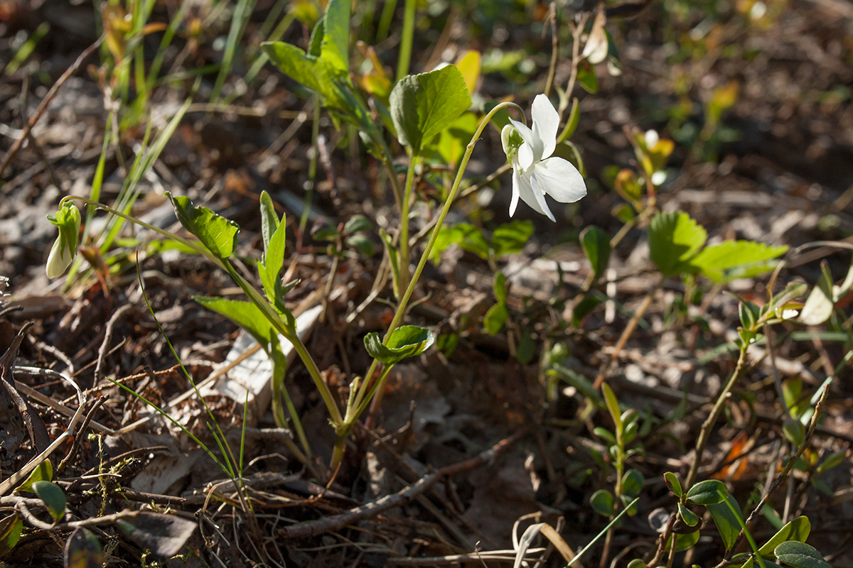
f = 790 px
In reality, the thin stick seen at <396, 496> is 0.2 cm wide.
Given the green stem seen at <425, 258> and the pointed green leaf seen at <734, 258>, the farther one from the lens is the pointed green leaf.
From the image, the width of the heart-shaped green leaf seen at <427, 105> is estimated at 1.5 cm.
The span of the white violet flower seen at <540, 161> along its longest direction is 1.9 cm.
